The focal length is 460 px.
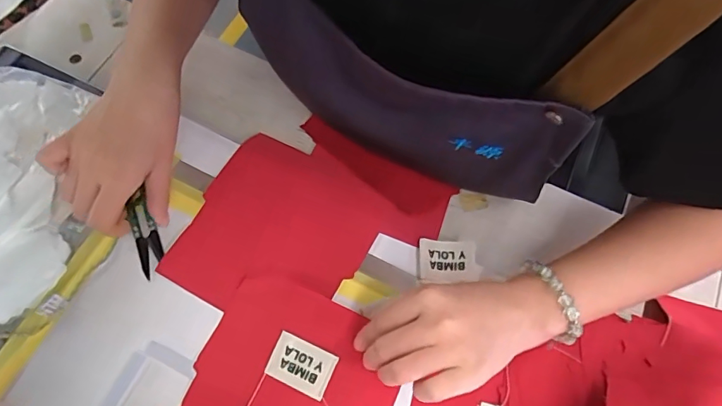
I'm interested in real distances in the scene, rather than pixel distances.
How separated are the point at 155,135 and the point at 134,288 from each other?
0.423ft

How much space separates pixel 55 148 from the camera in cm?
35.7

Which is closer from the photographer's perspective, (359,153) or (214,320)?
(214,320)

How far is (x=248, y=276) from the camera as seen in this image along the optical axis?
15.21 inches

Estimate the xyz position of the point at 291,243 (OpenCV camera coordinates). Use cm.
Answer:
(-6.1, 3.6, 40.3)

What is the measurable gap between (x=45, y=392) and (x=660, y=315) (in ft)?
1.61

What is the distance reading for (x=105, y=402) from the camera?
1.155 ft

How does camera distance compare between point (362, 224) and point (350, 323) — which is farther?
point (362, 224)

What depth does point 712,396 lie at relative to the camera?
1.005 feet

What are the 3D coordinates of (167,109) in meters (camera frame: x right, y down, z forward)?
(-0.153, -0.074, 0.365)

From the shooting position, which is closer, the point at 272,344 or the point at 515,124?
the point at 515,124

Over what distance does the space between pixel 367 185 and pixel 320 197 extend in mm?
46

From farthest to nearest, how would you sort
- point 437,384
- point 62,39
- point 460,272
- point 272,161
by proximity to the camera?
1. point 62,39
2. point 272,161
3. point 460,272
4. point 437,384

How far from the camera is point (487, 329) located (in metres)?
0.31

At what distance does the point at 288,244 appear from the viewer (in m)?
0.40

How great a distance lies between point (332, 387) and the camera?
35.0cm

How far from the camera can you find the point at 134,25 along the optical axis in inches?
14.76

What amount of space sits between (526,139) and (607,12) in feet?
0.31

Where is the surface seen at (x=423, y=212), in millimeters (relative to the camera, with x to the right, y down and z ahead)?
(57, 9, 423)

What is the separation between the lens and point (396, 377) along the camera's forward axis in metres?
0.29

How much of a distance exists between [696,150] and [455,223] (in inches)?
7.90

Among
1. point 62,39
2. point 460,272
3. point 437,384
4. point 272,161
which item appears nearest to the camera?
point 437,384

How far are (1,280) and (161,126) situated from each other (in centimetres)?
18.8
